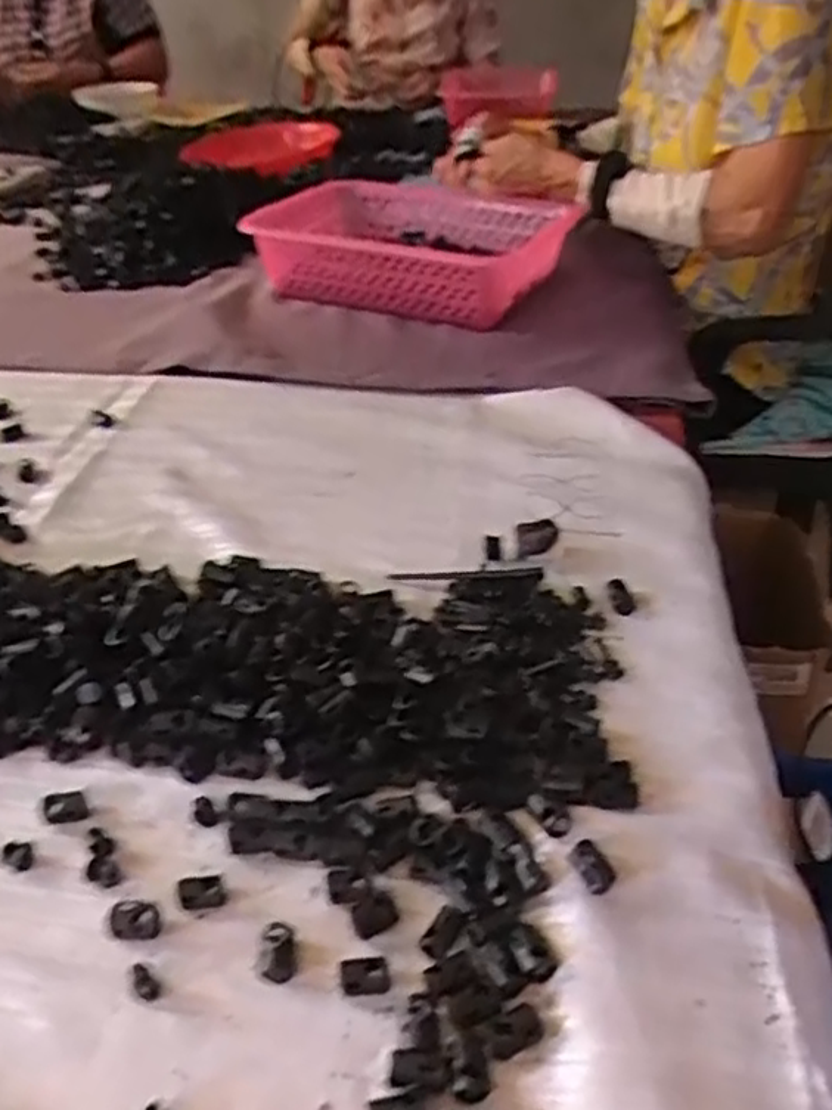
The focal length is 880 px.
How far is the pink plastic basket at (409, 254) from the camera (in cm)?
78.4
